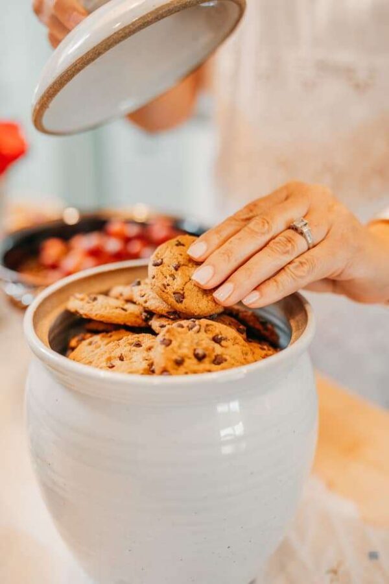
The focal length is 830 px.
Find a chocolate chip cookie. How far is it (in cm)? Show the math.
Pixel: (200, 348)
Edges: (154, 350), (249, 347)
Apparent span = √((249 - 154)² + (350 - 347)²) = 95 px
Real span ≈ 6.5 cm
Distance = focal length · real span / apparent span = 830 · 6.5 / 95 = 56.8 cm
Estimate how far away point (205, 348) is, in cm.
56.7
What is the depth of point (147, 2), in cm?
57.5
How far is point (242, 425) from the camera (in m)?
0.55
